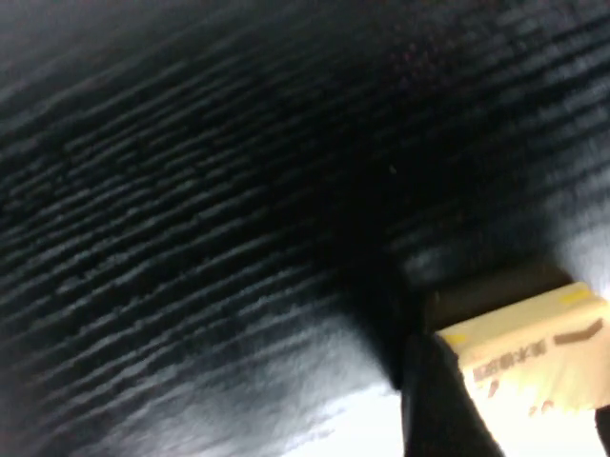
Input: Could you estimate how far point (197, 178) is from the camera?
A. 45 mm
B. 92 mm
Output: B.
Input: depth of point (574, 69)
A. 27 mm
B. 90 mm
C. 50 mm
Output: B.
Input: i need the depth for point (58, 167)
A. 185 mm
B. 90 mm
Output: B.
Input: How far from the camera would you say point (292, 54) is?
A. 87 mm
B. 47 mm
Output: A.
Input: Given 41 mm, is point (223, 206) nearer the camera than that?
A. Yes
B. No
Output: B.
